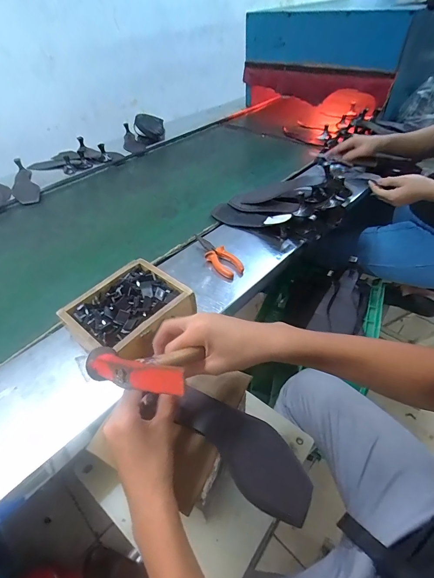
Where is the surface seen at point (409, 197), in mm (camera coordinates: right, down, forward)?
(442, -210, 693)

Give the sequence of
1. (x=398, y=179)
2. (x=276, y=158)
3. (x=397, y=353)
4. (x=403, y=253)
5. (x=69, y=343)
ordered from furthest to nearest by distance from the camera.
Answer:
(x=276, y=158), (x=403, y=253), (x=398, y=179), (x=69, y=343), (x=397, y=353)

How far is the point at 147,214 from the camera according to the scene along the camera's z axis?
83.0cm

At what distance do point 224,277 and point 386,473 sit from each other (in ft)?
1.426

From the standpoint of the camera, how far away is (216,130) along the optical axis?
134.6 cm

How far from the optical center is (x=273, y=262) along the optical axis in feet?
2.194

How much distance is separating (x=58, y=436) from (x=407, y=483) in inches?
20.75

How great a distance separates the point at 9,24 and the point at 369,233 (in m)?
2.032

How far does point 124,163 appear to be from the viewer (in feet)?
3.640

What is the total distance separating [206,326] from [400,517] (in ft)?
1.278

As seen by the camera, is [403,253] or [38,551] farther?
[38,551]

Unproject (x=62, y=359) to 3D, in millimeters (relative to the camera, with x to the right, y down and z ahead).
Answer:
(-257, 117, 504)

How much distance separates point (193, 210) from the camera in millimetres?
873

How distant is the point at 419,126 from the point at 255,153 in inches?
24.36

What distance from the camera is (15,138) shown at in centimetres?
169.5

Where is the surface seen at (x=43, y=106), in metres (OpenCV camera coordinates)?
(-1.001, -1.051, 1.744)

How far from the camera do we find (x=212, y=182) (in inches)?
37.28

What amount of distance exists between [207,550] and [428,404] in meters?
0.351

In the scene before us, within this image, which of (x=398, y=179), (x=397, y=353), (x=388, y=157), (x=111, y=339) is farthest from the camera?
(x=388, y=157)

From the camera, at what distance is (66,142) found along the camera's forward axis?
1.875 m

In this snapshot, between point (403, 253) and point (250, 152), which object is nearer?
point (403, 253)

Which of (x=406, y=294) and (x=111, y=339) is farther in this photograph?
(x=406, y=294)

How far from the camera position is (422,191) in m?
0.675
